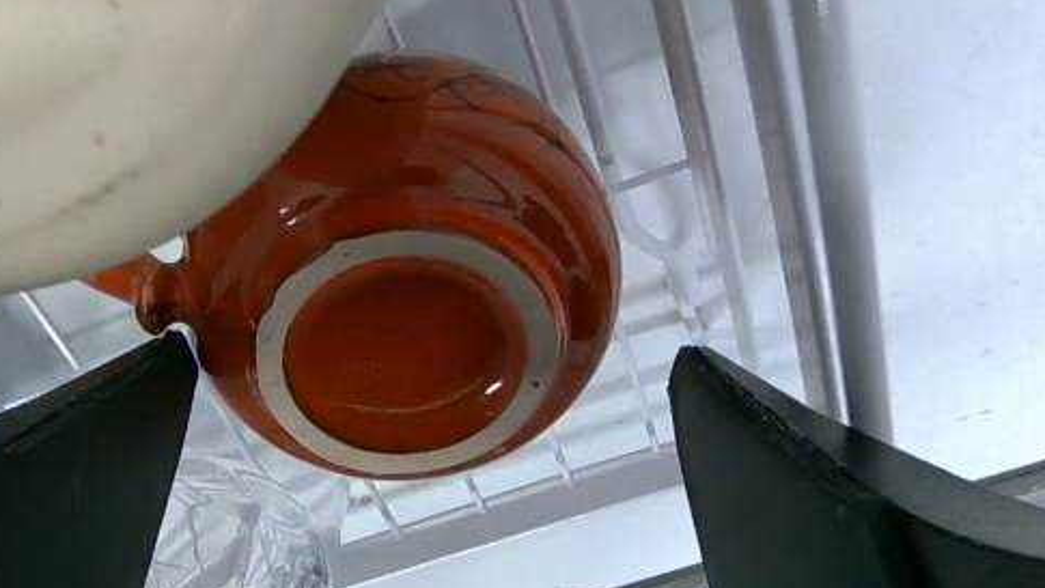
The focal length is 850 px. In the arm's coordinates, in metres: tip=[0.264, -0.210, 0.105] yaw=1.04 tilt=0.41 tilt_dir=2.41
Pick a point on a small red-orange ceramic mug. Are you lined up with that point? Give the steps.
Small red-orange ceramic mug: at (397, 306)
Where the gripper would land: (430, 359)
Offset right in the image: about -0.005 m
Offset up in the image: about 0.014 m
Image right, in the arm's axes = (cos(yaw), sin(yaw)) = (cos(1.04), sin(1.04)) = (0.506, 0.862)
Image up, in the arm's axes = (-sin(yaw), cos(yaw)) = (-0.862, 0.506)
Move = offset right * image right + offset up * image up = -0.005 * (0.506, 0.862) + 0.014 * (-0.862, 0.506) = (-0.015, 0.003) m
New position = tip + move = (0.264, -0.210) + (-0.015, 0.003) = (0.249, -0.207) m
Distance to move = sqrt((-0.015)^2 + 0.003^2) = 0.015 m
Lined up (within 0.02 m)? 0.015 < 0.02, so yes
